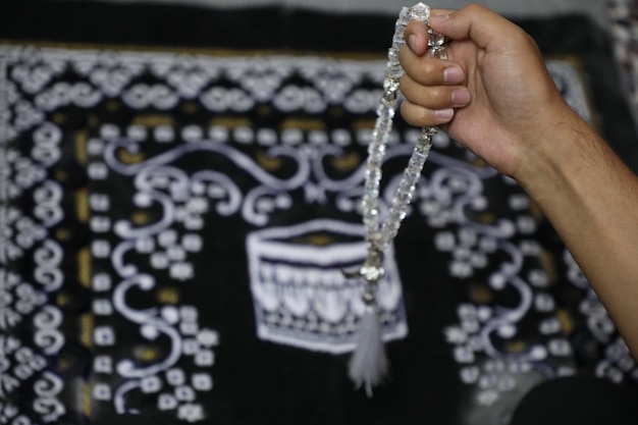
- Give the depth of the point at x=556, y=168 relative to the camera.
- 96.2 centimeters
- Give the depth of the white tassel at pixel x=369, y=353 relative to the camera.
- 104.7 centimeters
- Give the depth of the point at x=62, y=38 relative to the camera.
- 124.6 centimeters
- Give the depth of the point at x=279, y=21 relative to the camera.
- 130.2 centimeters
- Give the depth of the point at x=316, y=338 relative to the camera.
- 110.1 centimeters
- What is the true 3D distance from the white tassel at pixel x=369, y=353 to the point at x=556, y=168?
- 18.1 centimeters
